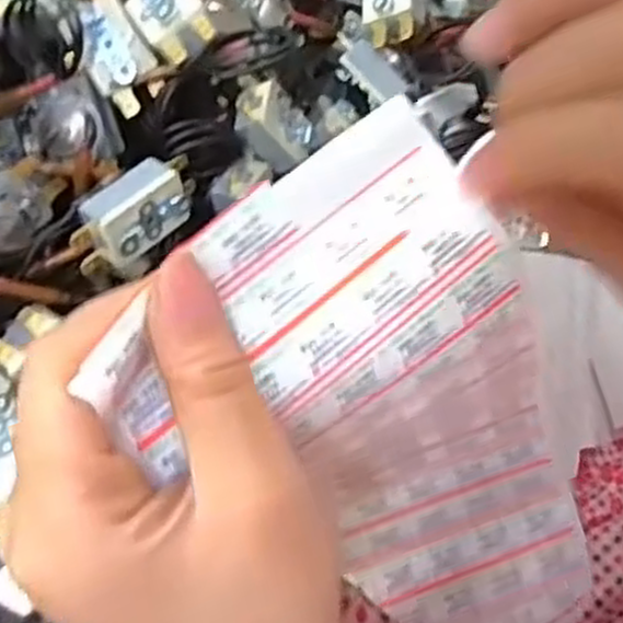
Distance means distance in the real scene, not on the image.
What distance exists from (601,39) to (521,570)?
0.842 feet

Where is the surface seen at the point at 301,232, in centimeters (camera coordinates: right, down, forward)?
(-0.2, -2.1, 21.7)

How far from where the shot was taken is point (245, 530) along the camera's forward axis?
19.9 cm

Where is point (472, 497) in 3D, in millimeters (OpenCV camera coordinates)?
(66, 73, 350)

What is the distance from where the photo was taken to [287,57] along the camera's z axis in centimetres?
42.2

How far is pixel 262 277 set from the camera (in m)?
0.22

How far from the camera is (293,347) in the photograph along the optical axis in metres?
0.22

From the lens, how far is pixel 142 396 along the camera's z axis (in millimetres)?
210

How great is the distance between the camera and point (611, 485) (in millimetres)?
514

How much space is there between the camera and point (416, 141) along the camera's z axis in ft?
0.73

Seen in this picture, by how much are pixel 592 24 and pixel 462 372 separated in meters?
0.12

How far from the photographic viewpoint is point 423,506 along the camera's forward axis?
35.1cm

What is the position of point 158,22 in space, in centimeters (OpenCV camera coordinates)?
(-6.3, -12.1, 34.7)

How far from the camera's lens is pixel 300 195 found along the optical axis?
0.708 ft
